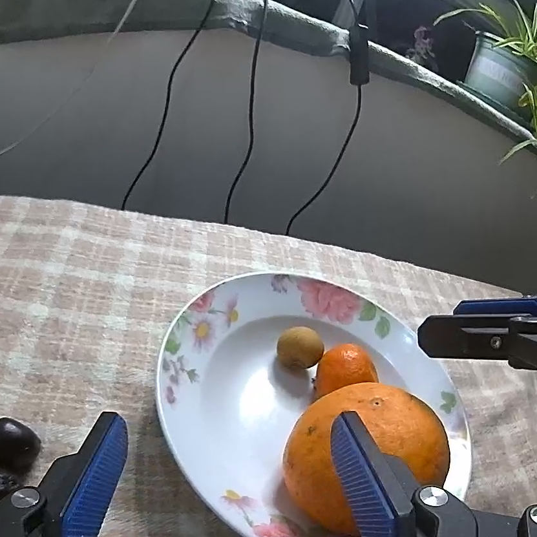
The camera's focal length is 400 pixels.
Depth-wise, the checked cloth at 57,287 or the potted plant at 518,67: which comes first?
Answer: the checked cloth
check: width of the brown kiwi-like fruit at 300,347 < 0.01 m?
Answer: no
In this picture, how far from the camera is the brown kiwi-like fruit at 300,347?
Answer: 22 cm
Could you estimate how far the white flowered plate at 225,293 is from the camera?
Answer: 22 cm
